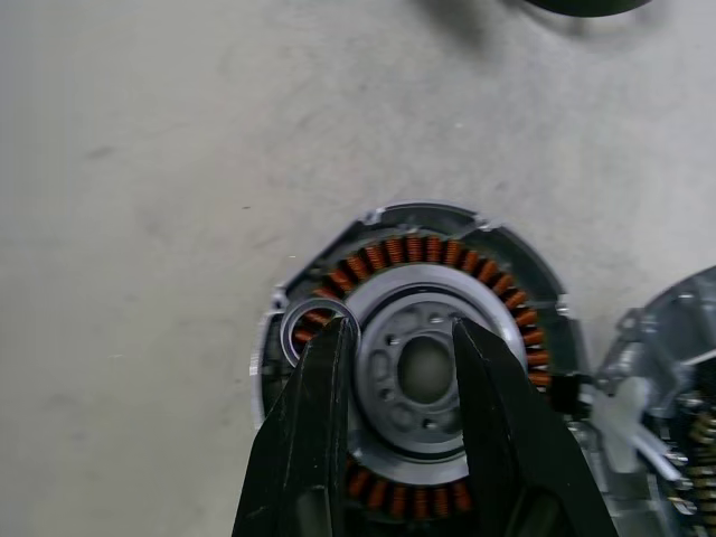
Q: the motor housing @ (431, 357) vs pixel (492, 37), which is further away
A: I think pixel (492, 37).
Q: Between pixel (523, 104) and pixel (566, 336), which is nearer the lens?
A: Pixel (566, 336), by the look of it.
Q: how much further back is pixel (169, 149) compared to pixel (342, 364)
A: Approximately 0.043 m.
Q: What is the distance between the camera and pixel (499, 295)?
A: The camera is 0.121 m from pixel (499, 295).
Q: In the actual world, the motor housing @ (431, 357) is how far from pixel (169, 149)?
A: Just about 0.092 m.
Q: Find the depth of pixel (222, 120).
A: It's 0.130 m away.
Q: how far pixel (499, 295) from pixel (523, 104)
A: Roughly 0.083 m in a straight line.
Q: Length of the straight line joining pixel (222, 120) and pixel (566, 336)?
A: Approximately 0.116 m.
